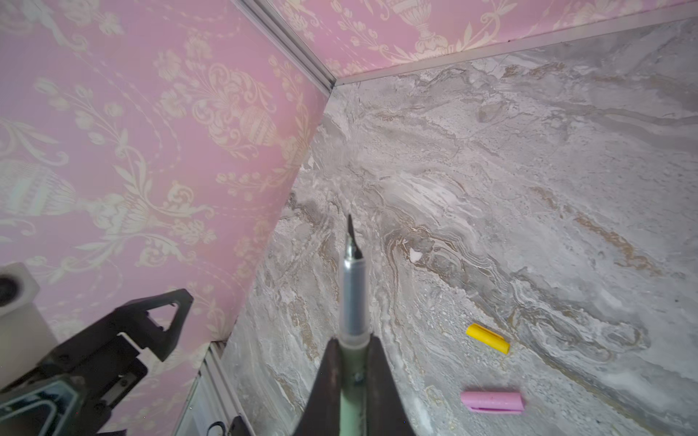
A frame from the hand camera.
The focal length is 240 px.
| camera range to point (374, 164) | 46.6 cm |
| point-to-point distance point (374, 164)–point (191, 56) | 41.8 cm |
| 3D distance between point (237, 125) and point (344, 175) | 28.4 cm |
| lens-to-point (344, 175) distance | 51.1 cm |
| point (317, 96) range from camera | 70.0 cm |
